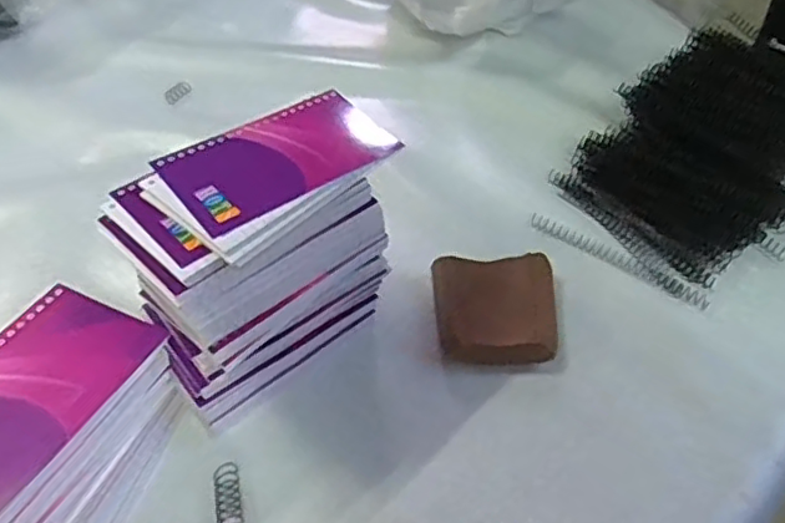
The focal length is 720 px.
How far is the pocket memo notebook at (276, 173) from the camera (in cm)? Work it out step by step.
Opposite edges: (181, 204), (378, 125)
True size ~ 12.8 cm
Apparent size = sqrt((378 - 181)**2 + (204 - 125)**2) = 212 px
Depth = focal length * true size / apparent size = 720 * 12.8 / 212 = 43.5 cm
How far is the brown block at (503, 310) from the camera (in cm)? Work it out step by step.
Opposite edges: (434, 309), (557, 309)
True size ~ 8.9 cm
Apparent size = 557 - 434 = 123 px
Depth = focal length * true size / apparent size = 720 * 8.9 / 123 = 52.1 cm
